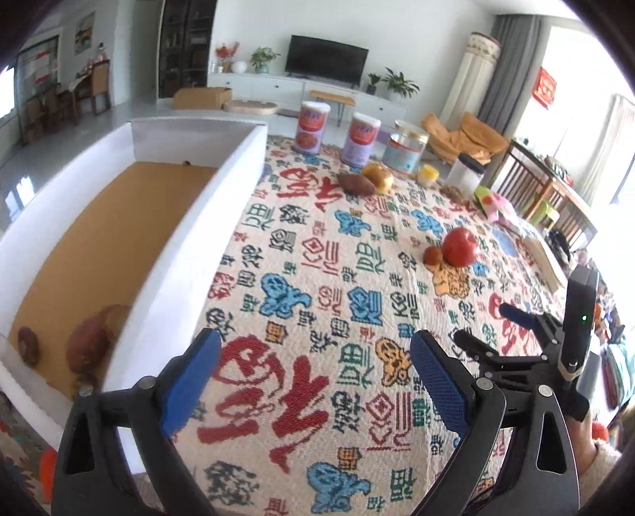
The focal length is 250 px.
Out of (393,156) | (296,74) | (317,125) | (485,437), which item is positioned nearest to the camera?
(485,437)

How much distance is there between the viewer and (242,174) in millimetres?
298

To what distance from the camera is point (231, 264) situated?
0.927 feet

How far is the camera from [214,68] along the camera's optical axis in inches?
79.59

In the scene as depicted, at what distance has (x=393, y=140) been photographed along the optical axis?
1.633 ft

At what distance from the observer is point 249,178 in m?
0.337

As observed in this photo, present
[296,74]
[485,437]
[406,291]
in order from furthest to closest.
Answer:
1. [296,74]
2. [406,291]
3. [485,437]

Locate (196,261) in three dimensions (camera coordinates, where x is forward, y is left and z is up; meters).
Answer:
(0.201, 0.108, -0.003)

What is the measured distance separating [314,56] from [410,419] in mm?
2988

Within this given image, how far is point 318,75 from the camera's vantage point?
2185 millimetres

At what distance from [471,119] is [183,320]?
2.753 metres

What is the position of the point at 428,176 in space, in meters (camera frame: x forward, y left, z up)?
(0.530, -0.269, 0.198)

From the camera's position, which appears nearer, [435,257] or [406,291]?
[406,291]

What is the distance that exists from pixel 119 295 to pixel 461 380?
312 mm

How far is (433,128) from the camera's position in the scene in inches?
68.15

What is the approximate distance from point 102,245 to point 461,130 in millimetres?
2722

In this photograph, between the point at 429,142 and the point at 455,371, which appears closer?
the point at 455,371

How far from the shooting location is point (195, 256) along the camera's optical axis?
0.197m

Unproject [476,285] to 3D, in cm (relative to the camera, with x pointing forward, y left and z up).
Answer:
(34.4, -26.3, -4.4)

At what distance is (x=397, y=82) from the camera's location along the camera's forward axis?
2.083 metres

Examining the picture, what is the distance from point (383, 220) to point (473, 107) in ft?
8.810

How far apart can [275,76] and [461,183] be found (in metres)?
2.552

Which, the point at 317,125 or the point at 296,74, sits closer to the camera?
the point at 317,125
